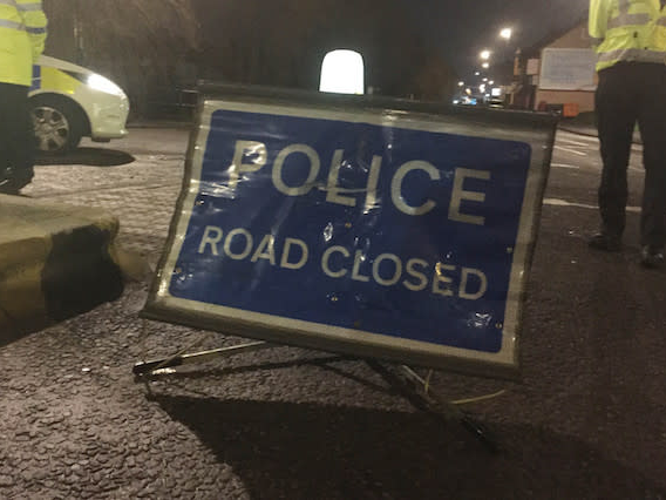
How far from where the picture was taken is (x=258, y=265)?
2.13 meters

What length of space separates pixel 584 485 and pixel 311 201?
119 centimetres

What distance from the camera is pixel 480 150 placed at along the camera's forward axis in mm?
2013

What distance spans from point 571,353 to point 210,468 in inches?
66.4

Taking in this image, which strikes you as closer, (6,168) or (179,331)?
(179,331)

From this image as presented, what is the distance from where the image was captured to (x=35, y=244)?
271cm

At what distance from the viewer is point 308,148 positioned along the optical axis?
2128 mm

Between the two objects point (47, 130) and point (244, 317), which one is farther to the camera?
point (47, 130)

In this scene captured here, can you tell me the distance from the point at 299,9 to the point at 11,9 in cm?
3429

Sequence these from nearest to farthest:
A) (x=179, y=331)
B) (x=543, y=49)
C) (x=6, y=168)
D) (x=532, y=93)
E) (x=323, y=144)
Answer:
(x=323, y=144) → (x=179, y=331) → (x=6, y=168) → (x=543, y=49) → (x=532, y=93)

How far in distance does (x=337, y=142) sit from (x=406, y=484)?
1.09 meters

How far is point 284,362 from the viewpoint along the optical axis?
97.8 inches

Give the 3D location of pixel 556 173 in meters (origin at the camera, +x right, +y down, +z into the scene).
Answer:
(3.44, -1.18, 9.66)

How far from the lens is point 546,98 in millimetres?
55121

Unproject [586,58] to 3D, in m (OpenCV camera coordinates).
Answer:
(21.16, -15.98, 52.40)

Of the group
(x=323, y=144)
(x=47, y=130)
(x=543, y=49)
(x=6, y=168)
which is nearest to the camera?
(x=323, y=144)

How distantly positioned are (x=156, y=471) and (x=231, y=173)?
101 centimetres

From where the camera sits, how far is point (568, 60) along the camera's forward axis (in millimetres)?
53227

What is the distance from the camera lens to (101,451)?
177cm

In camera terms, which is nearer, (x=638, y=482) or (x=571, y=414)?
(x=638, y=482)

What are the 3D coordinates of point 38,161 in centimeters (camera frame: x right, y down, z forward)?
(-339, -102, 715)

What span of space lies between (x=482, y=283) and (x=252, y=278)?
759 millimetres

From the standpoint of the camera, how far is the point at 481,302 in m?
2.00
